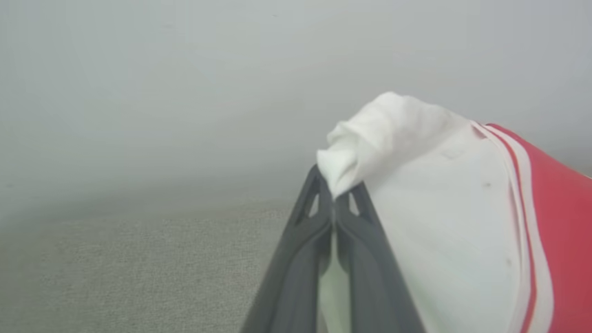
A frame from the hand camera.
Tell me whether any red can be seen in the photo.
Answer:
Yes, there is red.
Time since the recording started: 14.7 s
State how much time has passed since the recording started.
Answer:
14.7 s
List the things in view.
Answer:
A dark gripper, a piece of white and red cloth, and a plain grey background.
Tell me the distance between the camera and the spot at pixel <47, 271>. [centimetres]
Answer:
34.1 centimetres
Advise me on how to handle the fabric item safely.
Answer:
Grip it firmly but gently, and lift it slowly so it doesn't slip or snag.
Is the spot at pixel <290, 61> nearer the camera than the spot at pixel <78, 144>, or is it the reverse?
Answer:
The spot at pixel <290, 61>
